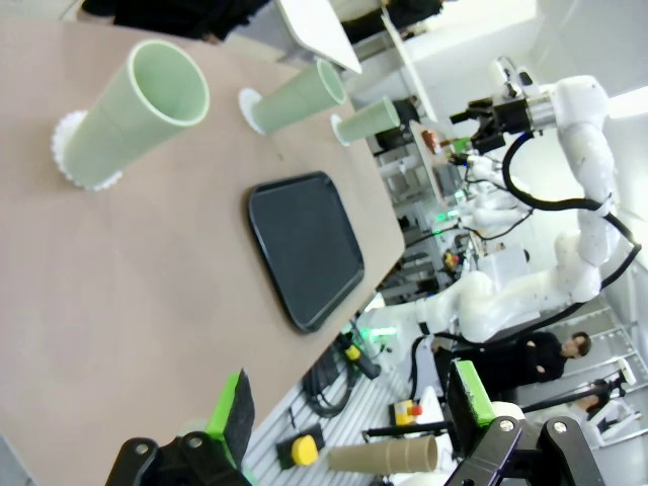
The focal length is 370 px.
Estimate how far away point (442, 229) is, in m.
2.420
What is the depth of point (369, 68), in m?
3.609
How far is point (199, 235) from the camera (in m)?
0.468
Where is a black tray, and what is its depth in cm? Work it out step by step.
Pixel: (300, 223)
Edge pixels: (283, 181), (333, 309)
Size in the image = sqrt((333 - 283)^2 + (309 - 181)^2) = 137 px
Physical size: about 26.0 cm
Distance from the camera = focal length * physical size / size in the image = 370 * 26.0 / 137 = 70.2 cm
